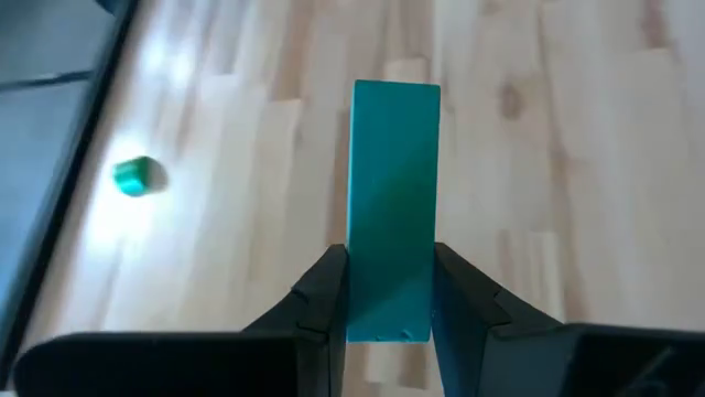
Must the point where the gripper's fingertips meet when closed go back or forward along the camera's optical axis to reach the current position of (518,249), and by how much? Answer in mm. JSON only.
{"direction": "forward", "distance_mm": 147}

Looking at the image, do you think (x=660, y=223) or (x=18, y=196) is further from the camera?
(x=18, y=196)

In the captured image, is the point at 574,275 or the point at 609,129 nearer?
the point at 574,275

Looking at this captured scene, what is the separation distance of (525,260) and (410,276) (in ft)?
0.62

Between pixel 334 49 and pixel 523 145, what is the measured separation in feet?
0.70

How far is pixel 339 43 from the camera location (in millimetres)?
371

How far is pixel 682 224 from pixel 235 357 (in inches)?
11.84

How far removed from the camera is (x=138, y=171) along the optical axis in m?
0.38

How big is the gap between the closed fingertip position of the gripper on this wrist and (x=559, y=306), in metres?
0.19

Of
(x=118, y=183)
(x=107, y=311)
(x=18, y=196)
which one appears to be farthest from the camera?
(x=18, y=196)

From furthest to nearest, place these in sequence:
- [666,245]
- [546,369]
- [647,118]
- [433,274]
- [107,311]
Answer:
[107,311]
[647,118]
[666,245]
[433,274]
[546,369]

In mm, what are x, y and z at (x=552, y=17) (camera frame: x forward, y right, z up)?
(309, 173, 161)

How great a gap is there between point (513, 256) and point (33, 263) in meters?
0.47

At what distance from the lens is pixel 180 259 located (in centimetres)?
34.1

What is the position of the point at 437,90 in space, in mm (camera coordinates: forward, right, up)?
(98, 23, 30)

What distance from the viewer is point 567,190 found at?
10.23 inches

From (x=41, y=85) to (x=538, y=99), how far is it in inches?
114.18

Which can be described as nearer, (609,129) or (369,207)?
(369,207)

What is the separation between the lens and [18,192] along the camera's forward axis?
6.234 ft

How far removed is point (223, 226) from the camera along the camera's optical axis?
1.113ft

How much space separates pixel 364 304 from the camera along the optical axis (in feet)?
0.32

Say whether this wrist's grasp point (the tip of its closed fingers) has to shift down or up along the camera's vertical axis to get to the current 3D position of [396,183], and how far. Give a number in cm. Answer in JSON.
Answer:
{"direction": "up", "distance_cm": 2.4}

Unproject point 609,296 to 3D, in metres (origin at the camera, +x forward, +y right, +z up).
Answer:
(0.231, 0.167, -0.062)

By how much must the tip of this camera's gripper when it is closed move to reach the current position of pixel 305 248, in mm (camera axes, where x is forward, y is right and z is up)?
(197, -52, -21)

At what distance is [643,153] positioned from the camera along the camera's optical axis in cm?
25.2

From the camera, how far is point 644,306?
224mm

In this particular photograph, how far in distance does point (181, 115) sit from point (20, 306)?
25.6cm
